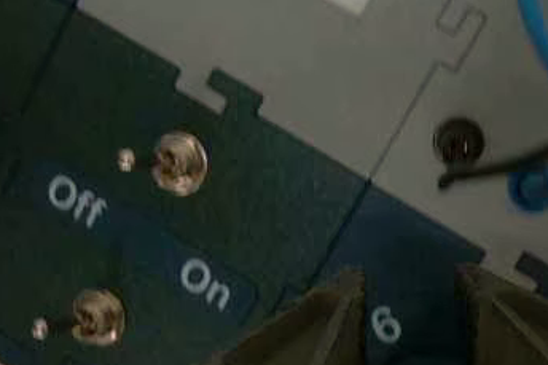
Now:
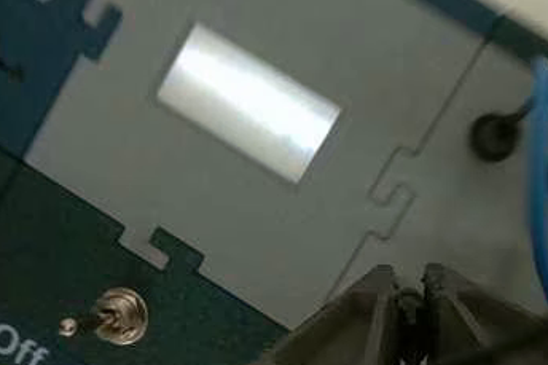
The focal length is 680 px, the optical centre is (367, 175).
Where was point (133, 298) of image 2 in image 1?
[191, 143]
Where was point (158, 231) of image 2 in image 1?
[215, 73]
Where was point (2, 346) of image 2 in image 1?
[60, 200]
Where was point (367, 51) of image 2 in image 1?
out of view
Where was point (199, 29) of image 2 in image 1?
out of view
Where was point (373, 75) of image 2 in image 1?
out of view
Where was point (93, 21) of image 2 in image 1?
out of view
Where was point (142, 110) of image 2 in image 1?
out of view
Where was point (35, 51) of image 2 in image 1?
out of view
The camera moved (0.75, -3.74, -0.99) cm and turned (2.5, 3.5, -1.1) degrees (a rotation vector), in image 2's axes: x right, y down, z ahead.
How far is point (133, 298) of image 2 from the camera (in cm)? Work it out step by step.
Same point in image 1: (191, 143)
Lens distortion: small
Corrected for the turn = (191, 143) rotated by (-2.5, -3.5, 1.1) degrees = (147, 169)
Shift in y = 169 - 298 = -129 px
Pixels from centre = 169 - 175 = -6 px
Depth = (focal length * move down - pixels from centre * move ahead) / shift = (680 * (-3.74) - (-6) * (-0.99)) / (-129) = (-2543.2 - 5.94) / (-129) = -2549.14 / (-129) = 19.8 cm
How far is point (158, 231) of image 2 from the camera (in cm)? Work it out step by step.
Same point in image 1: (215, 73)
Lens distortion: small
Corrected for the turn = (215, 73) rotated by (-2.5, -3.5, 1.1) degrees = (173, 98)
Shift in y = 98 - 231 = -133 px
Pixels from centre = 98 - 175 = -77 px
Depth = (focal length * move down - pixels from centre * move ahead) / shift = (680 * (-3.74) - (-77) * (-0.99)) / (-133) = (-2543.2 - 76.23) / (-133) = -2619.43 / (-133) = 19.7 cm
